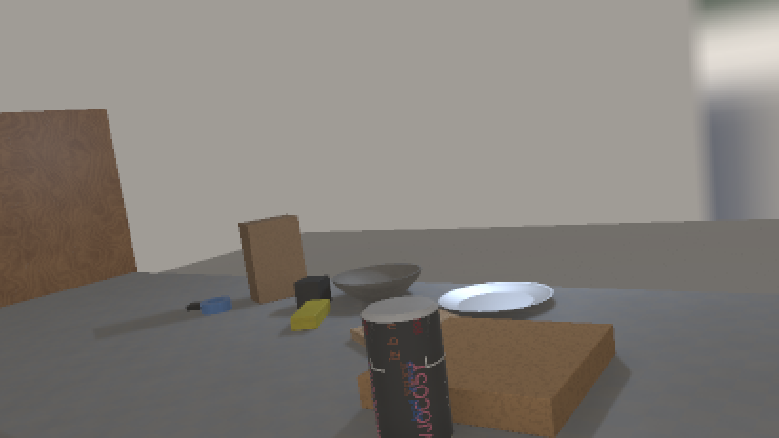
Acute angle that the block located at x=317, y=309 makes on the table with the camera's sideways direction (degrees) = 83°
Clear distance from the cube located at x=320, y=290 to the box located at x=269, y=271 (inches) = 2.5 inches
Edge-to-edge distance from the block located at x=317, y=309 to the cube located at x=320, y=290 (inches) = 1.0 inches
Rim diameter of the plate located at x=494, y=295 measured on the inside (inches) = 6.5 inches
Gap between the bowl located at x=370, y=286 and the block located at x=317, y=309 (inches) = 1.1 inches
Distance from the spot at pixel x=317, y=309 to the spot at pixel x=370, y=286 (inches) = 3.8 inches
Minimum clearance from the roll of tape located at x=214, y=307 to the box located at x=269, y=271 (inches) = 1.7 inches
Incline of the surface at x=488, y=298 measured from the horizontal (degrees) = 2°
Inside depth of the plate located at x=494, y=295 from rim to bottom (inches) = 0.4 inches
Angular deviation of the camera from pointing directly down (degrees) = 83°
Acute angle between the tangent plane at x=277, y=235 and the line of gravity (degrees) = 0°
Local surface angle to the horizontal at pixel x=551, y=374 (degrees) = 0°
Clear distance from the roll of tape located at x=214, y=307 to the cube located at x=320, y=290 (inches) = 5.6 inches
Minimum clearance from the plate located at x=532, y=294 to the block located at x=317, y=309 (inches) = 7.1 inches
